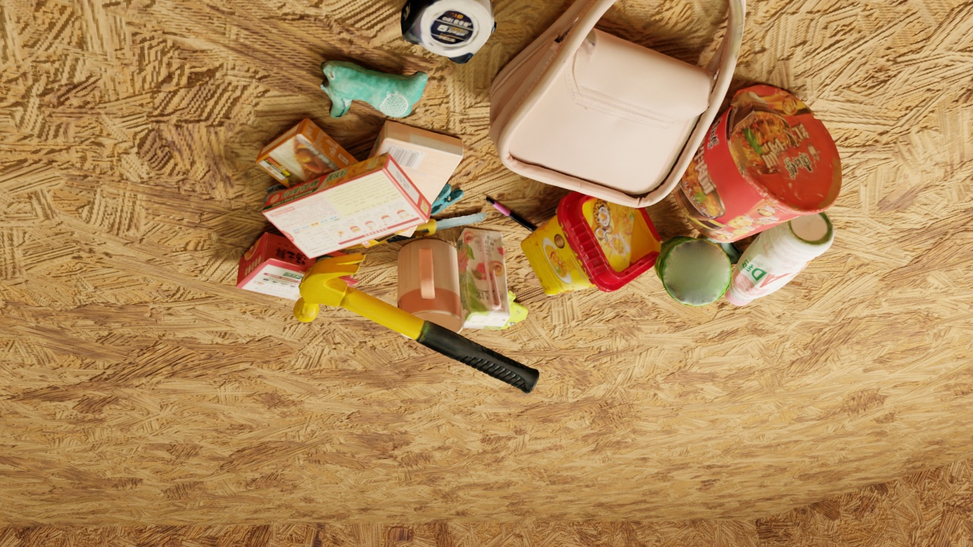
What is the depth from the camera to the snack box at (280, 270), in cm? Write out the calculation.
Edges: (240, 257), (299, 284)
True span across the view ≈ 8.0 cm
Span in pixels = sqrt((299 - 240)^2 + (284 - 257)^2) = 65 px
Focal length ≈ 700 px
Depth = focal length * true span / span in pixels = 700 * 8.0 / 65 = 86.2 cm
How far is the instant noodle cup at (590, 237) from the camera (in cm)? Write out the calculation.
Edges: (520, 244), (661, 243)
True span across the view ≈ 16.1 cm
Span in pixels = sqrt((661 - 520)^2 + (244 - 243)^2) = 141 px
Depth = focal length * true span / span in pixels = 700 * 16.1 / 141 = 79.9 cm
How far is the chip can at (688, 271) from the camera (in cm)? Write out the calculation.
Edges: (655, 270), (732, 270)
True span across the view ≈ 8.9 cm
Span in pixels = 732 - 655 = 77 px
Depth = focal length * true span / span in pixels = 700 * 8.9 / 77 = 80.9 cm
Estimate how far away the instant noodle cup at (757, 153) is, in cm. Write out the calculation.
Edges: (676, 186), (840, 186)
True span across the view ≈ 16.5 cm
Span in pixels = 840 - 676 = 164 px
Depth = focal length * true span / span in pixels = 700 * 16.5 / 164 = 70.4 cm
